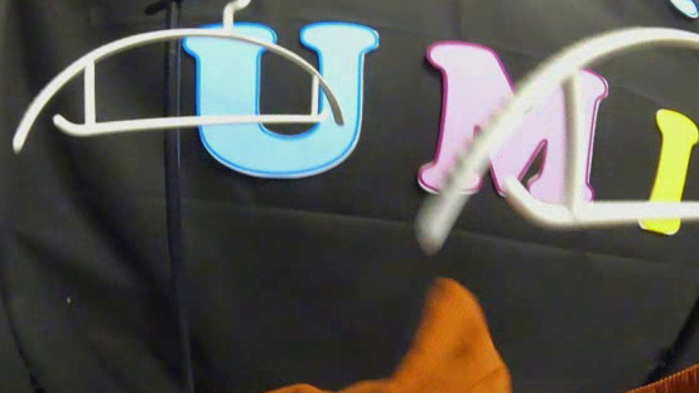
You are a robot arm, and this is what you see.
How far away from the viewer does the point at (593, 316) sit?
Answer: Roughly 73.3 cm from the viewpoint.
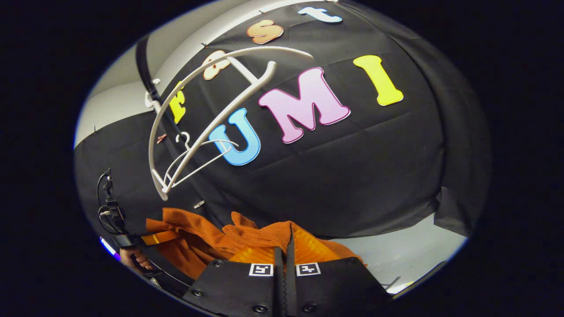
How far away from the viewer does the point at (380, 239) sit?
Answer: Roughly 76.7 cm from the viewpoint.
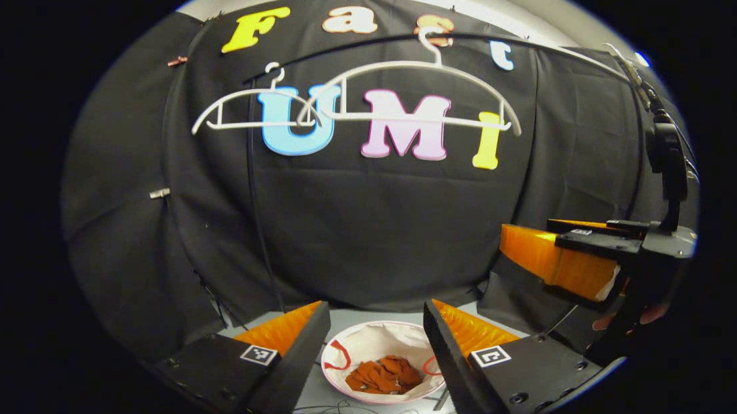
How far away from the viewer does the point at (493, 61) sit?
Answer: Roughly 65.5 cm from the viewpoint.
